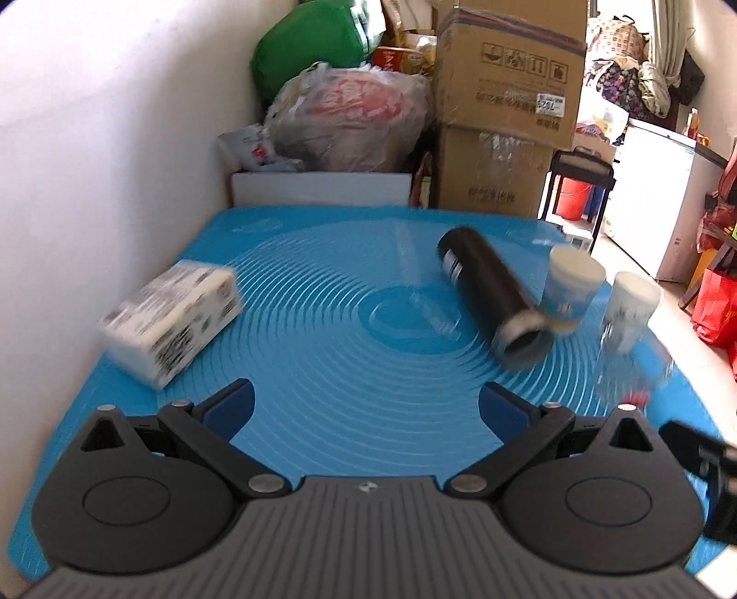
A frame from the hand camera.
The estimated depth of the spot at (x=584, y=525) from the camera is 0.041m.
Of the spot at (x=488, y=102) and the spot at (x=238, y=538), the lower depth value goes to the spot at (x=238, y=538).
From the lens, the spot at (x=555, y=355) is about 0.317m away.
